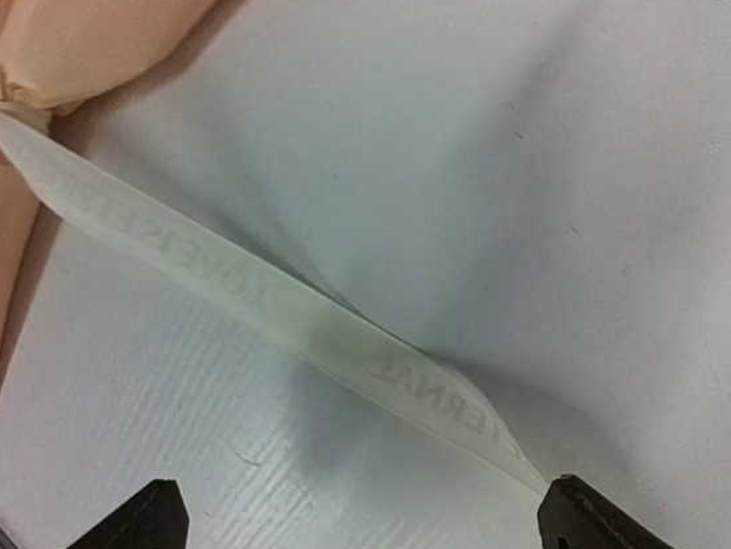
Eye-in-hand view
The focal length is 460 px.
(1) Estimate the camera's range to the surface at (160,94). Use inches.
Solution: Around 7 in
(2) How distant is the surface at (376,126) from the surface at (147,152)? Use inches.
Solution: Around 4 in
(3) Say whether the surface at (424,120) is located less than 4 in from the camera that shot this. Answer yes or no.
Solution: No
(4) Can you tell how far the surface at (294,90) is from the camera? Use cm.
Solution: Around 17 cm
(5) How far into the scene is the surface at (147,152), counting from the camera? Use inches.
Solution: Around 7 in
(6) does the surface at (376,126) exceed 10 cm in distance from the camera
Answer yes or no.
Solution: Yes
